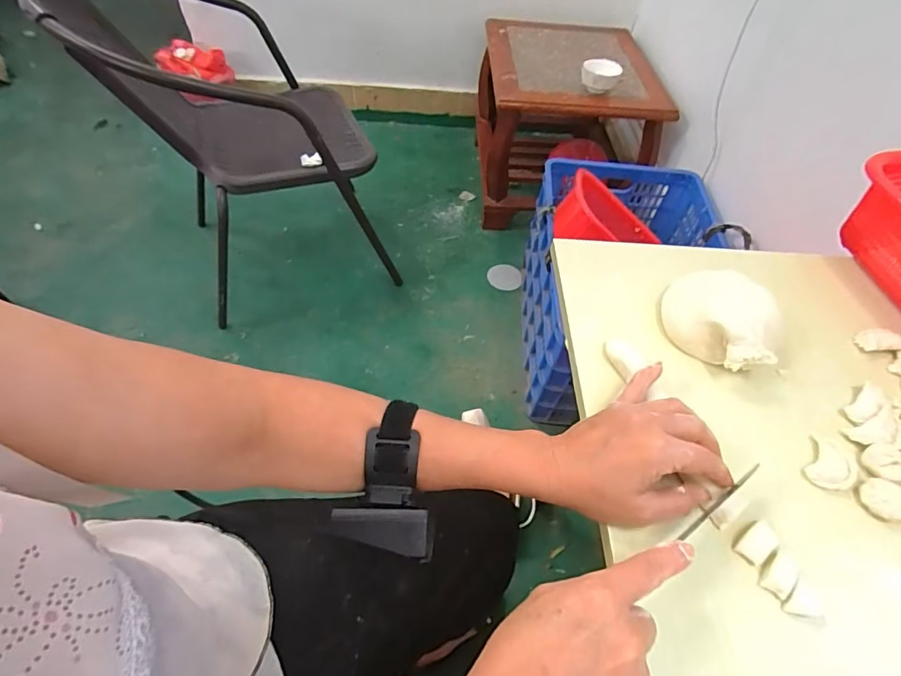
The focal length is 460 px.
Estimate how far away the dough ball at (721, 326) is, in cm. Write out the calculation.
Edge pixels: (659, 320), (781, 320)
Physical size ≈ 10.6 cm
Apparent size = 781 - 659 = 122 px
Depth = focal length · physical size / apparent size = 460 · 10.6 / 122 = 40.0 cm
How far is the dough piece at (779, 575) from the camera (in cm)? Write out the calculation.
Edge pixels: (790, 555), (765, 590)
Physical size ≈ 2.7 cm
Apparent size = √((790 - 765)² + (590 - 555)²) = 43 px
Depth = focal length · physical size / apparent size = 460 · 2.7 / 43 = 28.9 cm
